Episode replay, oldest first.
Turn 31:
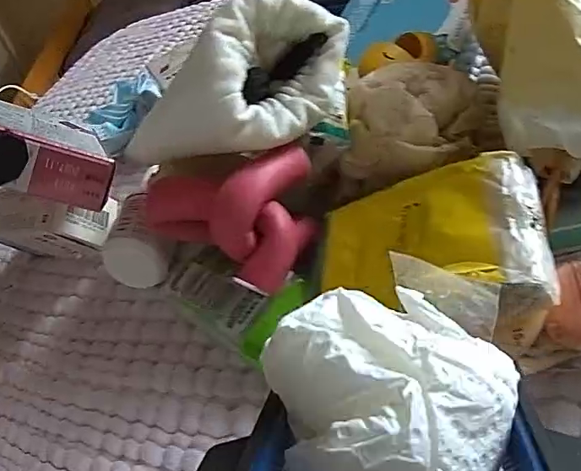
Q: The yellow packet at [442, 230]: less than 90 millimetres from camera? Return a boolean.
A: false
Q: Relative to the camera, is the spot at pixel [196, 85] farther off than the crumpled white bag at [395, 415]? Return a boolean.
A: true
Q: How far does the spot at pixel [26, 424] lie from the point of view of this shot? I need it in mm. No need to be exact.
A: 204
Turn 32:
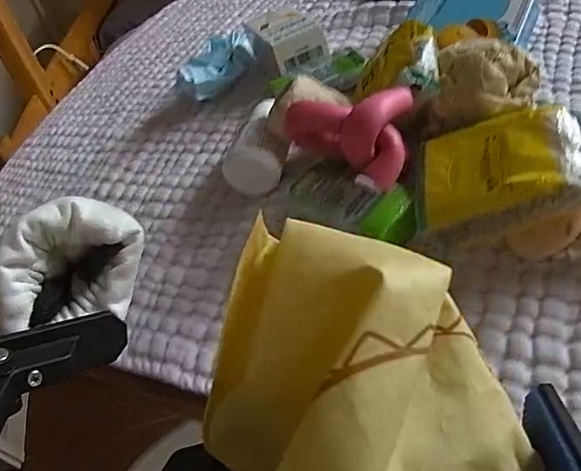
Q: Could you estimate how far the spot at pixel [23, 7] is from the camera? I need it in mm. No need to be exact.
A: 2061
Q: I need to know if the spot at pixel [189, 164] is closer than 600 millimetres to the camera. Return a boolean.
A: true
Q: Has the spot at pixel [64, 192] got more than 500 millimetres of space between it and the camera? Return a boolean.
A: false
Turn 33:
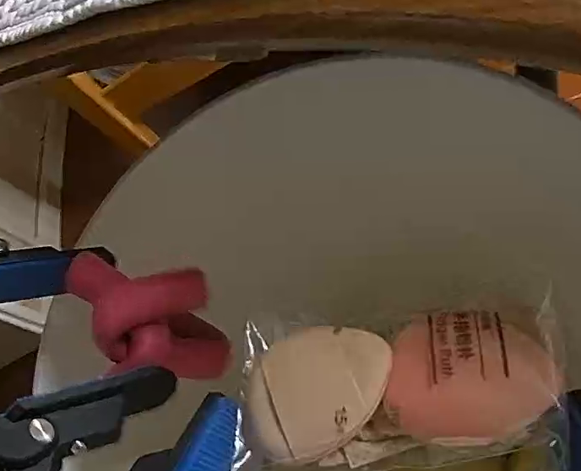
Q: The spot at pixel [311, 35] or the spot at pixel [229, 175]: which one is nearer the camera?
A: spot at pixel [311, 35]
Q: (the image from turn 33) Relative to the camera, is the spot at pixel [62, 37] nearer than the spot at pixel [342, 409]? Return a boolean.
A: false
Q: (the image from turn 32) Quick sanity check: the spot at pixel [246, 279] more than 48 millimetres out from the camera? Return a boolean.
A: true
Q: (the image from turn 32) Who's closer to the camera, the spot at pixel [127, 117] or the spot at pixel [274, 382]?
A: spot at pixel [274, 382]
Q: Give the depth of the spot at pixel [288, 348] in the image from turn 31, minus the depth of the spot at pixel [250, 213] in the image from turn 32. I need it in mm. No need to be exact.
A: -175
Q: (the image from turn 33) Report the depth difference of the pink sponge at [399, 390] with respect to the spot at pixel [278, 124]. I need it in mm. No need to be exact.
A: -104
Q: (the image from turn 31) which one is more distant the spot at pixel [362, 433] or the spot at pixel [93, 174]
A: spot at pixel [93, 174]
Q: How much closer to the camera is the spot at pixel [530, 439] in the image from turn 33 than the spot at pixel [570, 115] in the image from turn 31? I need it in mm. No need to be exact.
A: 62
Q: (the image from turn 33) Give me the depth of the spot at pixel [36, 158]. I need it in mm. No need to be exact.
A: 1421
